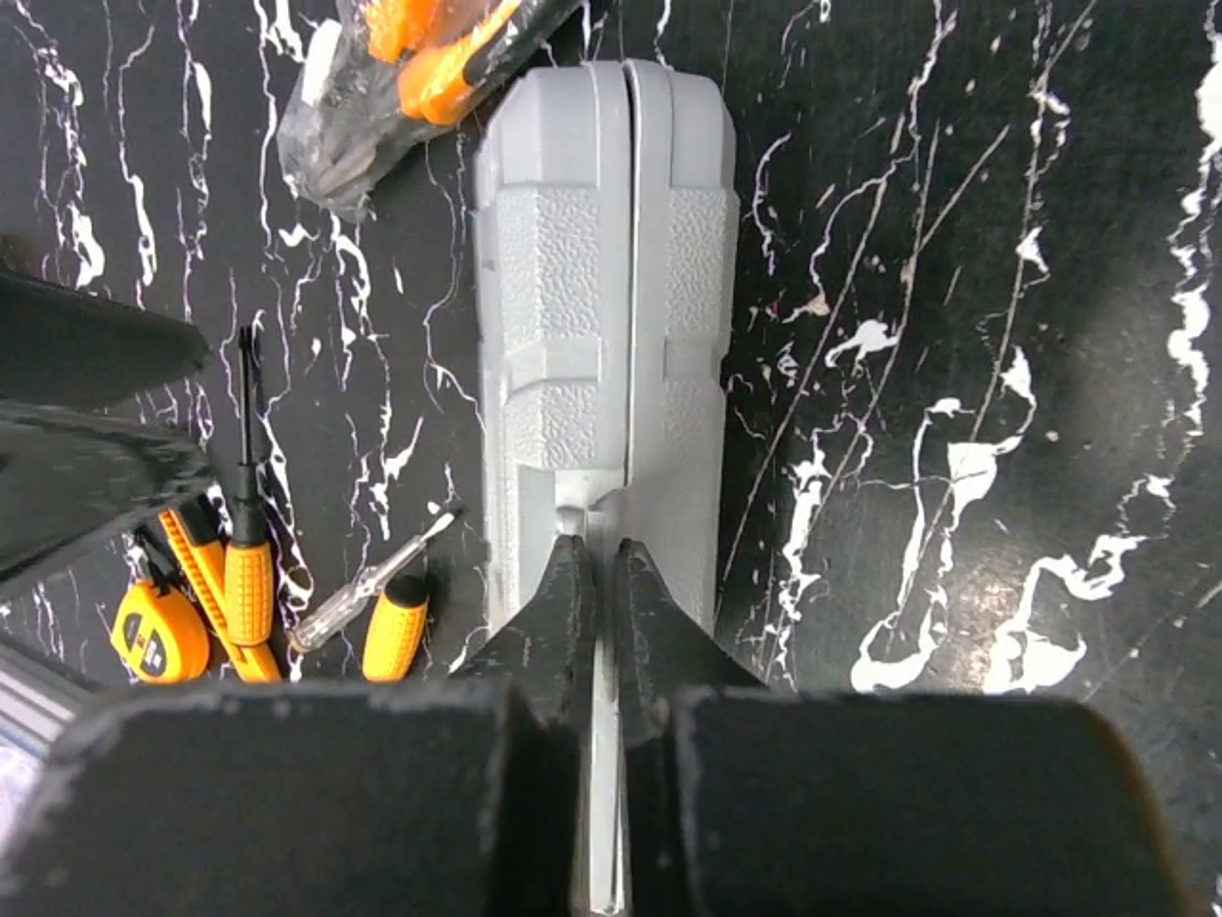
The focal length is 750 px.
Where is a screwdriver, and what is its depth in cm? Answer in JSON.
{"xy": [249, 554], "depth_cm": 36.8}
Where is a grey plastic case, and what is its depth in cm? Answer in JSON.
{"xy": [604, 167], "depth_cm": 14.3}
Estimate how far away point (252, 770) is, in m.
0.032
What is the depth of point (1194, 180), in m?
0.179
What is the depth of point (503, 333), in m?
0.153
